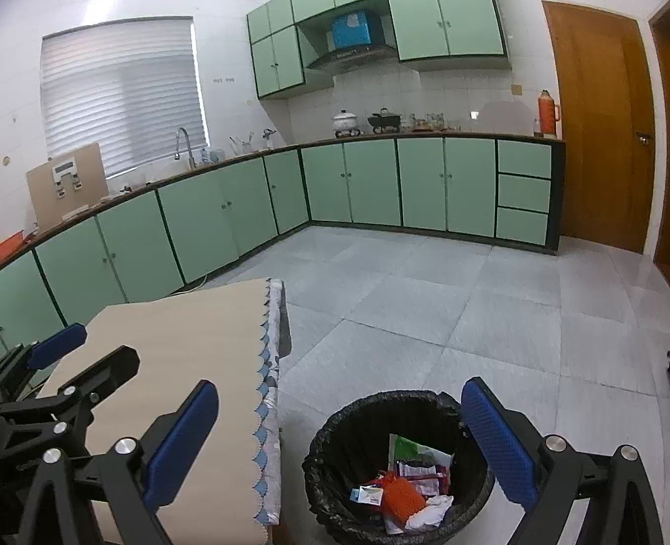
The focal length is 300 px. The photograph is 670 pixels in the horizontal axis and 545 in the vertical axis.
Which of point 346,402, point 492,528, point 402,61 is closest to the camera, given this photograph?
point 492,528

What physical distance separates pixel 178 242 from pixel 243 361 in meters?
1.67

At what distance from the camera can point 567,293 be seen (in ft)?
4.24

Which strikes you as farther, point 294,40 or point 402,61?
point 294,40

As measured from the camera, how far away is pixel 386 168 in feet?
7.19

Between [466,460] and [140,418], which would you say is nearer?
[140,418]

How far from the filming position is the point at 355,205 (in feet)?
8.23

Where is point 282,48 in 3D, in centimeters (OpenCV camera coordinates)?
(-49.4, -212.4, 226.7)

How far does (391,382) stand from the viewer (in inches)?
39.56

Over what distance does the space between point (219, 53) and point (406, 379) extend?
3085mm

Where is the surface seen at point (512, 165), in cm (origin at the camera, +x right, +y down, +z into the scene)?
(113.6, -71.2, 162.9)

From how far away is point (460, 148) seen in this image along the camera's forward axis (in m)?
1.80

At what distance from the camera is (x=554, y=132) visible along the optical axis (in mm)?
1486

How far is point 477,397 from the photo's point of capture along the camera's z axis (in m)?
0.10

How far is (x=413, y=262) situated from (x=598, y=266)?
1336mm

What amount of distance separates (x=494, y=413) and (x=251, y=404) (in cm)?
33.7

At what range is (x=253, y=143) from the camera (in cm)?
275.2
